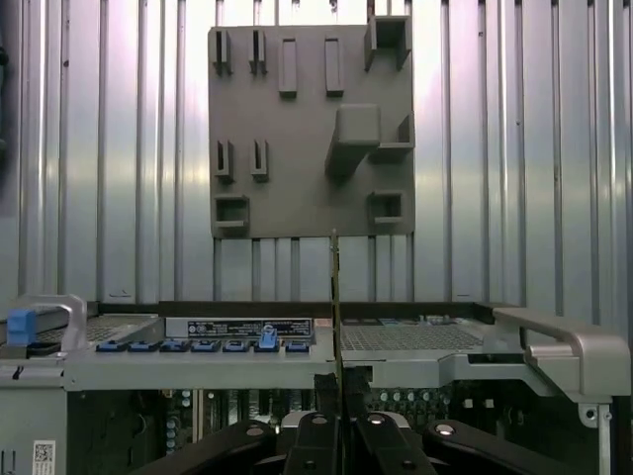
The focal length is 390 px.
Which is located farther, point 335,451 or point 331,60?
point 331,60

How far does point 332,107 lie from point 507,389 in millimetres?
321

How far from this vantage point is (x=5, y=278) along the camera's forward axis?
39.1cm

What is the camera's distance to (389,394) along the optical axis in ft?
1.254

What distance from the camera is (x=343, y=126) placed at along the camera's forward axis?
0.259 meters

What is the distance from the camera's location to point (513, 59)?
414 millimetres

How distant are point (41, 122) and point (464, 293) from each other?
47.1 cm

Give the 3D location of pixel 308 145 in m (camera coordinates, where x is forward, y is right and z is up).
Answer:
(0.397, -0.008, 0.098)

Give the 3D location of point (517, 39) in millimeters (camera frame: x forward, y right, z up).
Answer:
(415, 216, 218)

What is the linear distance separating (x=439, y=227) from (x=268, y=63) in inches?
9.53

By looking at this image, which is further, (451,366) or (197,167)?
(197,167)

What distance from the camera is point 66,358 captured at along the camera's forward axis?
235mm

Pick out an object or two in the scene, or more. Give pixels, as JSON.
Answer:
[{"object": "ram", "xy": [335, 298]}]

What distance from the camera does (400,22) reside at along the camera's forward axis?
0.366 meters

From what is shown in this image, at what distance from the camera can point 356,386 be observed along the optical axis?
0.153 metres

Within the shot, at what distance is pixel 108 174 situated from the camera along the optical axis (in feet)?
1.311

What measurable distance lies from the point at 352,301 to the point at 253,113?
215 millimetres
